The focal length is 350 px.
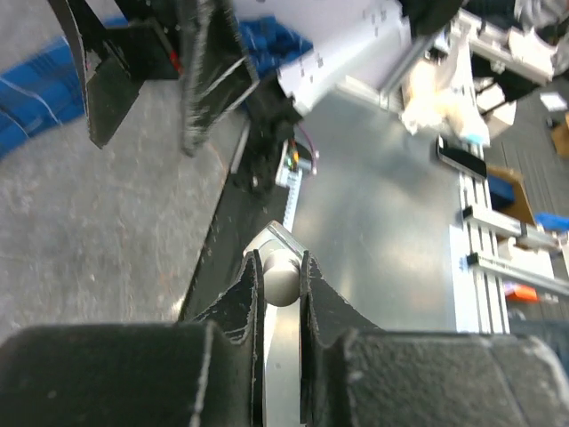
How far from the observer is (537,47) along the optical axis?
1162mm

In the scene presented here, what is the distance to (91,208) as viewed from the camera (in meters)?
0.505

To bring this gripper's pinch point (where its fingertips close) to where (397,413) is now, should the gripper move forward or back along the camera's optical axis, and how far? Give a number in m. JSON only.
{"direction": "back", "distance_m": 0.113}

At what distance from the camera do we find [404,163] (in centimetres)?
77.5

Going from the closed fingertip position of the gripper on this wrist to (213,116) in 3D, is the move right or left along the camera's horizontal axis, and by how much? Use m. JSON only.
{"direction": "left", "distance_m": 0.053}

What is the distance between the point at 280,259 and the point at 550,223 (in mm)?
2042

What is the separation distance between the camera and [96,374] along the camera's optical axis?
32 millimetres

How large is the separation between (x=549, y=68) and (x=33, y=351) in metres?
1.541

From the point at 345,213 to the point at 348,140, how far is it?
0.182 meters

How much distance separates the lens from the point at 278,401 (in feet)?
1.561

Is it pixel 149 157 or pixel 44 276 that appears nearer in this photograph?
pixel 44 276

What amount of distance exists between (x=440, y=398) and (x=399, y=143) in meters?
0.823

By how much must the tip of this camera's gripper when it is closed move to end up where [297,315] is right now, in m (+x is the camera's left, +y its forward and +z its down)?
(-0.013, 0.390, 0.137)

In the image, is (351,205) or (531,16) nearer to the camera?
(351,205)

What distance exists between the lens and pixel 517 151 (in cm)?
241.5

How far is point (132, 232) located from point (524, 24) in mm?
1426

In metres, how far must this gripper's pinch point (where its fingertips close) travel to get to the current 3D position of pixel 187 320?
0.073

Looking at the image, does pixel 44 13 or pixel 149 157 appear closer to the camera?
pixel 149 157

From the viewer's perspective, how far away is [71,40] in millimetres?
254

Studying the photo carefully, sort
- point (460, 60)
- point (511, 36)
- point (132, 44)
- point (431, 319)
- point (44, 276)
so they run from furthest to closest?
point (511, 36)
point (460, 60)
point (431, 319)
point (44, 276)
point (132, 44)

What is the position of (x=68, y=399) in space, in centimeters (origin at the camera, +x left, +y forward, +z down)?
(2.0, 3.0, 1.6)

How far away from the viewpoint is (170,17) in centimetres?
25.2

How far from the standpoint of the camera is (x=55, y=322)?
0.429m

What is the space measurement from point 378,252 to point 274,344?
0.259 metres

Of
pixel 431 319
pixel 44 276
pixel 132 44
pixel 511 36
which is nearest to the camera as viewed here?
pixel 132 44

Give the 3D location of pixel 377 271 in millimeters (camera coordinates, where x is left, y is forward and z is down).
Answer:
(-157, 623, 102)

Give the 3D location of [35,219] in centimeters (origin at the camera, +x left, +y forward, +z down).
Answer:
(35.0, 47.3, 0.6)
